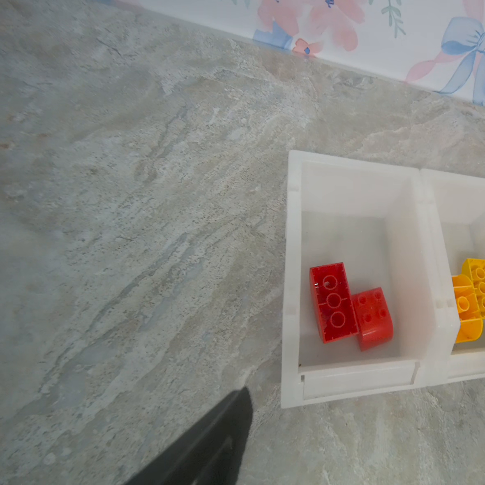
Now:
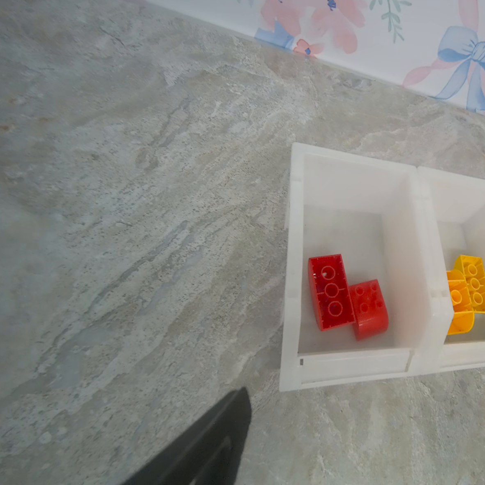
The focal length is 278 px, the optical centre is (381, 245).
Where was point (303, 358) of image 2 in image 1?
[304, 374]
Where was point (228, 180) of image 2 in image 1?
[227, 189]
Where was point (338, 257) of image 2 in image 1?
[340, 266]
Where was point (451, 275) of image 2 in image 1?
[457, 281]
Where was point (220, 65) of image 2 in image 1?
[218, 70]
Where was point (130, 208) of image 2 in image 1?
[129, 222]
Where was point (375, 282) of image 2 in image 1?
[379, 290]
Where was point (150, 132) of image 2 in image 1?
[148, 144]
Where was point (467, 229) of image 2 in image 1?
[474, 231]
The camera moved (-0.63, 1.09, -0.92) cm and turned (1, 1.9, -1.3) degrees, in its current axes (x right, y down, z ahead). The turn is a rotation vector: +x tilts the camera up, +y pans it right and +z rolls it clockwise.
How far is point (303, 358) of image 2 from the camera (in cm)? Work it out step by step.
Match in image 1: (304, 374)
Lens distortion: small, but non-square pixels can throw off triangulation
Depth ≈ 20.6 cm
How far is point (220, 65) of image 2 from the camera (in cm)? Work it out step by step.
Match in image 1: (218, 70)
Lens distortion: small, but non-square pixels can throw off triangulation
Depth ≈ 34.0 cm
